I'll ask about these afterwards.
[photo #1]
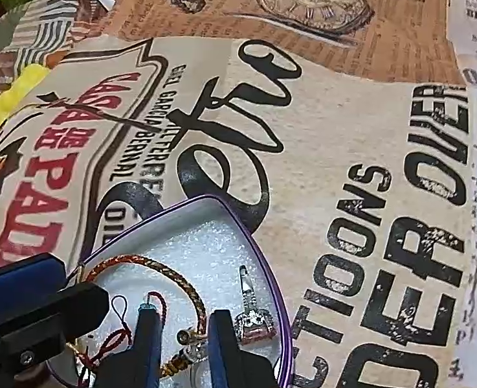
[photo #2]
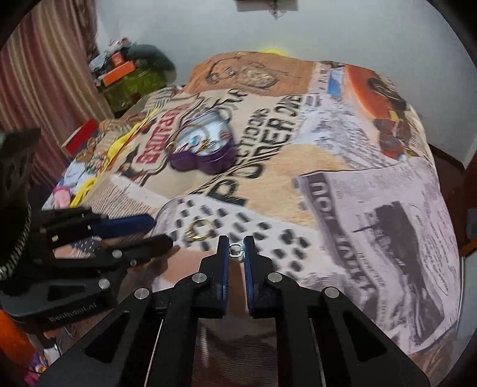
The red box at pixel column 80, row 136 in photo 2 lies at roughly 83 cm from the camera.
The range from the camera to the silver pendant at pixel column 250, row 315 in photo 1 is 15 cm.
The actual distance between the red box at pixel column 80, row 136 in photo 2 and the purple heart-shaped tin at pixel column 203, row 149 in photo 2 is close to 115 cm.
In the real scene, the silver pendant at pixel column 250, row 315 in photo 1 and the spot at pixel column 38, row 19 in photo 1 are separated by 93 cm, point to point.
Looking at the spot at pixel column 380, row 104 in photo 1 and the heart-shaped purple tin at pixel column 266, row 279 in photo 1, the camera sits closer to the heart-shaped purple tin at pixel column 266, row 279 in photo 1.
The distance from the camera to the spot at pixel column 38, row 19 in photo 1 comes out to 80 cm.
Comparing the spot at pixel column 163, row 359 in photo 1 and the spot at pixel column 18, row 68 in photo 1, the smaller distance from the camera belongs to the spot at pixel column 163, row 359 in photo 1.
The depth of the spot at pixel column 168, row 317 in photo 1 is 15 cm.
